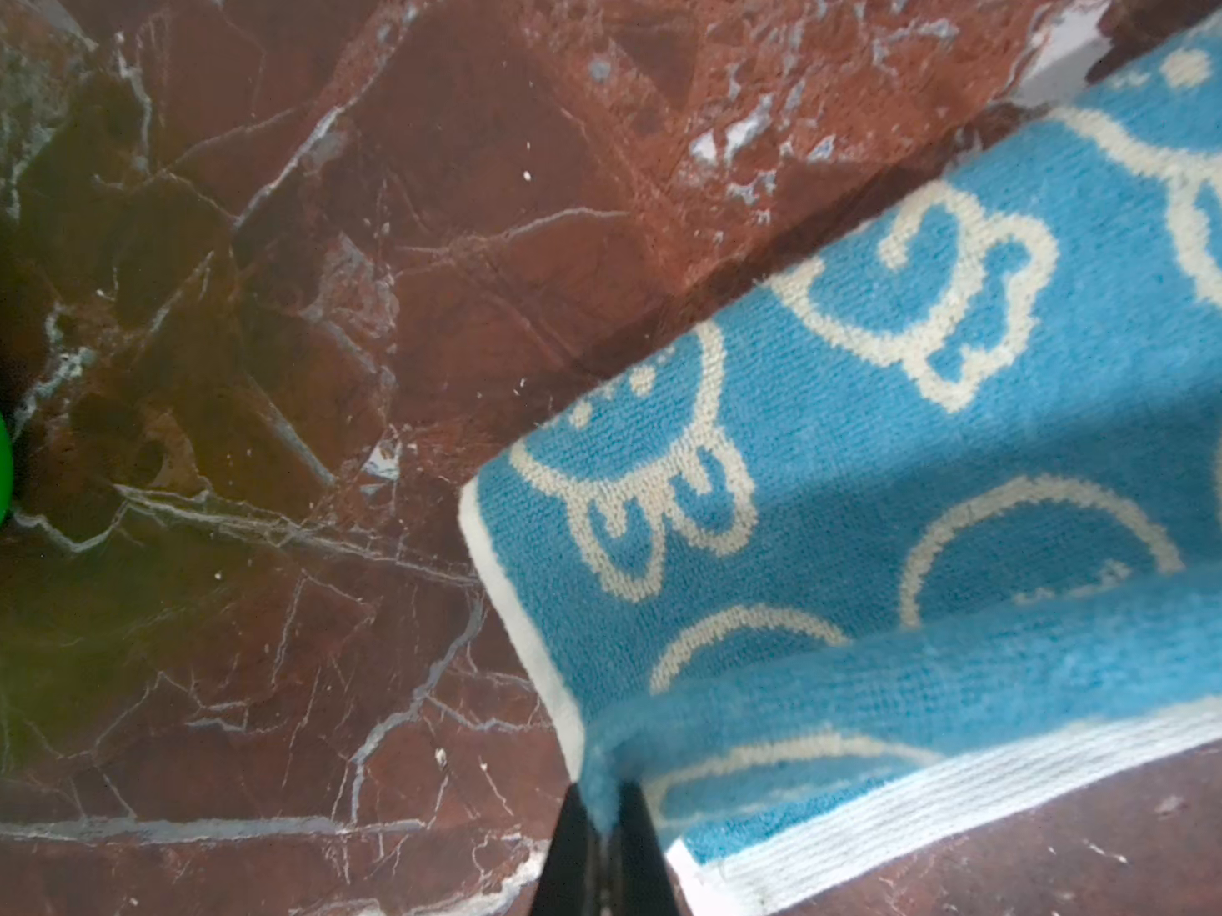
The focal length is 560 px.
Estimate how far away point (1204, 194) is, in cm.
9.9
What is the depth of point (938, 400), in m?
0.113
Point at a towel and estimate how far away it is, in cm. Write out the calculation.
Pixel: (977, 529)
Endpoints: (912, 194), (1122, 770)
Span in pixels = √((1122 − 912)² + (770 − 194)²) = 613 px
Real span ≈ 12.3 cm
Depth = focal length × real span ÷ span in pixels = 560 × 12.3 ÷ 613 = 11.2 cm
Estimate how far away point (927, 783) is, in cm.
12.4
